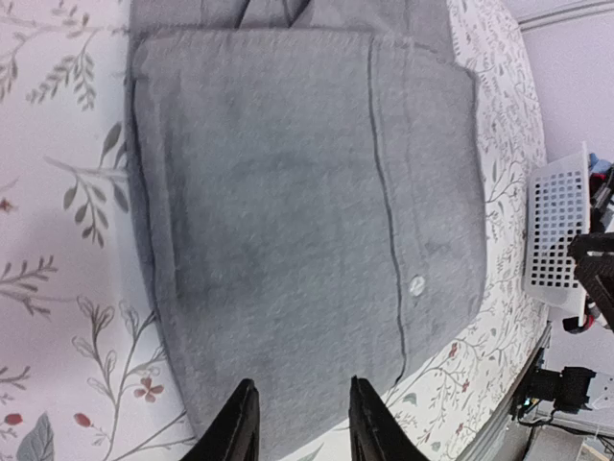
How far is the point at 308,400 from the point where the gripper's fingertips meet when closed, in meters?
0.057

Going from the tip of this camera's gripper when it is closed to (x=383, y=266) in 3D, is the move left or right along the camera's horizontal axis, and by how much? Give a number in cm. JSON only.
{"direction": "right", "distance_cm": 4.1}

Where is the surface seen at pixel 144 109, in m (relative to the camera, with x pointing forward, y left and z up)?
(0.106, 0.059, 0.043)

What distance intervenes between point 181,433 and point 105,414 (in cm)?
3.7

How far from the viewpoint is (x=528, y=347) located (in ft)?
1.576

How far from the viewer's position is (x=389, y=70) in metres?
0.171

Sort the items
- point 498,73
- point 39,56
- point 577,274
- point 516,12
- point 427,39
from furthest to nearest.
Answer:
point 516,12 → point 498,73 → point 427,39 → point 577,274 → point 39,56

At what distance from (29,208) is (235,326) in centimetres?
9.3

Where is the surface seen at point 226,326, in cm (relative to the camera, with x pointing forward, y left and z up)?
(12.4, 3.1, -4.0)

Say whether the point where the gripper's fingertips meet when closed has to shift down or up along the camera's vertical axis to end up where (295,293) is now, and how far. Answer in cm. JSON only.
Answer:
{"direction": "up", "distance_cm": 2.3}

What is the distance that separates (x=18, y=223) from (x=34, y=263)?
16 millimetres

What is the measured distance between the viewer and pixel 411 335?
0.586 ft

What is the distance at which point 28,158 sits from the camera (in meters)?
0.088

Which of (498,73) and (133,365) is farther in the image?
(498,73)

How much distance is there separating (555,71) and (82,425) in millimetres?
895

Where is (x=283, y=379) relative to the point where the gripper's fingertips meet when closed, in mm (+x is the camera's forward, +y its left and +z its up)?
(42, 9, -17)

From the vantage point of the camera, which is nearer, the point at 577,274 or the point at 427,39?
the point at 577,274

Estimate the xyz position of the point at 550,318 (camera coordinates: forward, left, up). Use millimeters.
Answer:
(637, -616, -231)

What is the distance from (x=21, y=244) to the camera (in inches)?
3.44

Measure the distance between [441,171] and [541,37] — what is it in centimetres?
69.2

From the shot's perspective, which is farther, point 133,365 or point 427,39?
point 427,39

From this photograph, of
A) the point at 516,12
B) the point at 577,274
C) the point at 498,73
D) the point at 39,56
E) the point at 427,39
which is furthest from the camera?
the point at 516,12

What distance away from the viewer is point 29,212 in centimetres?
8.9

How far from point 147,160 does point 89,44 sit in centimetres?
5.9

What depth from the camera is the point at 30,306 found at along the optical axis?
0.088 meters

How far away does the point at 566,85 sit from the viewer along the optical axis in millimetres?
517

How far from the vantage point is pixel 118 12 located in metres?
0.104
